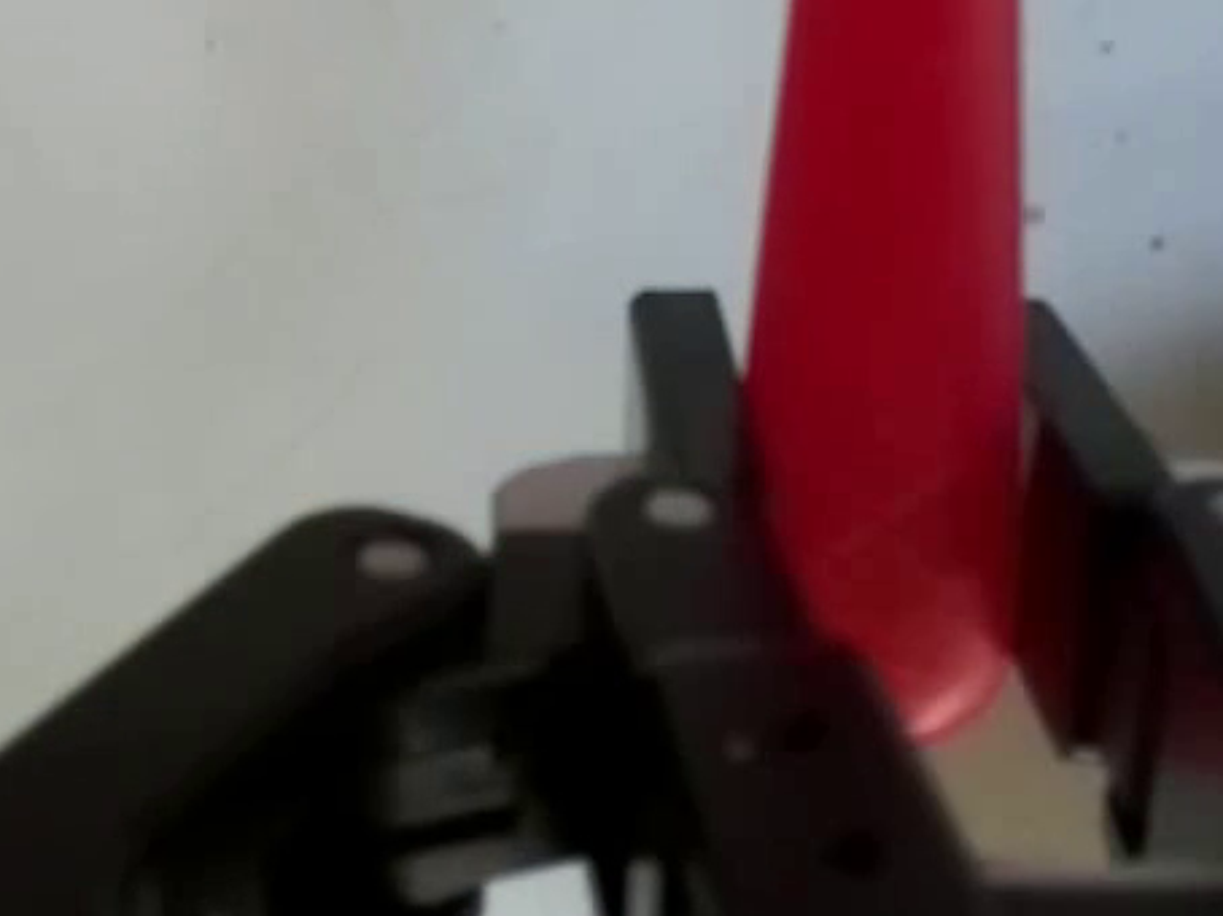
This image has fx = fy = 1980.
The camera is 8 inches above the tabletop.
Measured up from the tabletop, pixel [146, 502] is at 0 inches.
